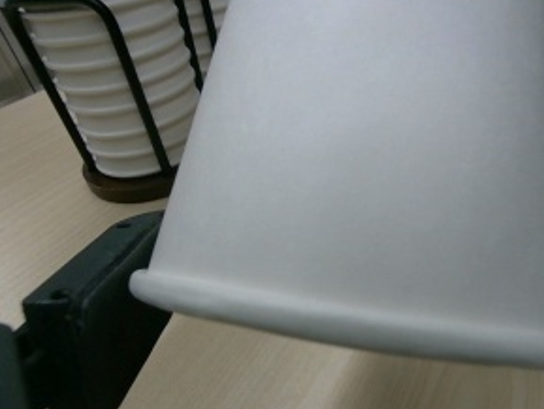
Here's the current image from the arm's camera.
Please compare the surface at column 17, row 76 and the cup at pixel column 381, row 163 and say which is nearer to the camera.
(A) the surface at column 17, row 76
(B) the cup at pixel column 381, row 163
=> B
depth from camera for the surface at column 130, row 210
(A) 18.0 cm
(B) 28.4 cm
=> B
the depth at the surface at column 384, row 93?
(A) 3.0 cm
(B) 5.6 cm
(C) 10.5 cm
(D) 1.6 cm
=> B
Can you see whether the surface at column 192, row 376 or the surface at column 206, row 308 is farther from the camera?
(A) the surface at column 206, row 308
(B) the surface at column 192, row 376
=> B
Compute the depth of the surface at column 273, row 44 in camera coordinates.
(A) 3.3 cm
(B) 6.5 cm
(C) 12.7 cm
(D) 1.7 cm
=> B
For this image, determine the depth of the surface at column 467, row 66.
(A) 26.9 cm
(B) 5.7 cm
(C) 12.4 cm
(D) 58.5 cm
=> B
Measure the surface at column 384, row 93 to the cup at pixel column 381, row 163, straight line.
=> 1.0 cm.
How much distance lies between the surface at column 192, row 376 and the surface at column 17, row 76, point to point?
(A) 91.0 cm
(B) 670.8 cm
(C) 344.6 cm
(D) 177.0 cm
=> D
